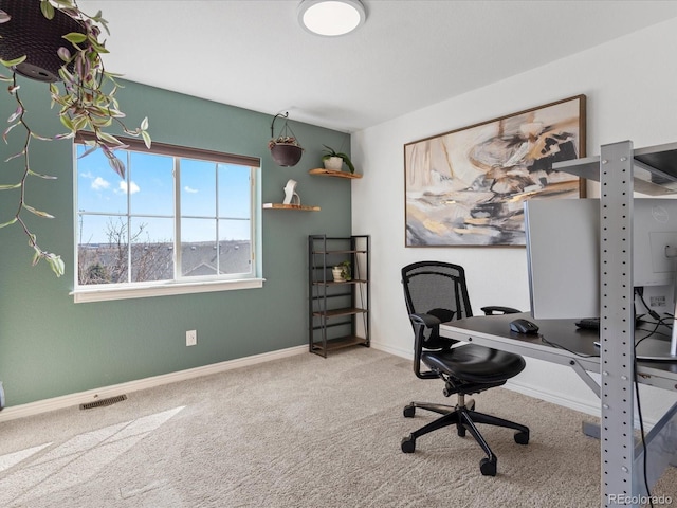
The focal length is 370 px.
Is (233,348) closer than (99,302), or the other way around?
(99,302)

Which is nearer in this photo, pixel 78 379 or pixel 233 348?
pixel 78 379

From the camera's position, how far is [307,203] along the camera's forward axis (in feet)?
12.6

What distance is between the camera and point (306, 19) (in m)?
2.00

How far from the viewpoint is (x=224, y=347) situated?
332 centimetres

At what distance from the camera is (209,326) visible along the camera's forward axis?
3.23 metres

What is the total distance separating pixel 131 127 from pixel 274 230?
144cm

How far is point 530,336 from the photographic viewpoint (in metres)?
1.32

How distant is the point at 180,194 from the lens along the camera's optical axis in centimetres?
315

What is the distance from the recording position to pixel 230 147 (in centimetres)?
332

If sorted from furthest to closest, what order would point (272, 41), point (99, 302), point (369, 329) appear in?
1. point (369, 329)
2. point (99, 302)
3. point (272, 41)

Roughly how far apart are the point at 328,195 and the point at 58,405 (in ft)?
9.43

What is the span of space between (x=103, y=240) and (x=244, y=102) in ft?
5.32

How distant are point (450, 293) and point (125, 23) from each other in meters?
2.43

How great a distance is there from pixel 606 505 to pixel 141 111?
3400mm

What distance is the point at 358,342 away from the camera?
396 cm

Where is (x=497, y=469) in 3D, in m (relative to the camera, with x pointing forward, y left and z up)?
(1.82, -0.78, -1.06)

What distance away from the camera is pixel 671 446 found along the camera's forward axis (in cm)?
145

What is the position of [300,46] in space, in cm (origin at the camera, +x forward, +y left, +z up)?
(231, 23, 129)

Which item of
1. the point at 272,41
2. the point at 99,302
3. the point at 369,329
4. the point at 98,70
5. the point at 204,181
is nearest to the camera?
the point at 98,70

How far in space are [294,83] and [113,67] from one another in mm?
1256

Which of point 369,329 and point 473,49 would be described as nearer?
point 473,49

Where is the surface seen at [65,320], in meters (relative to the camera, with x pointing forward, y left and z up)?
(2.60, 1.92, -0.46)
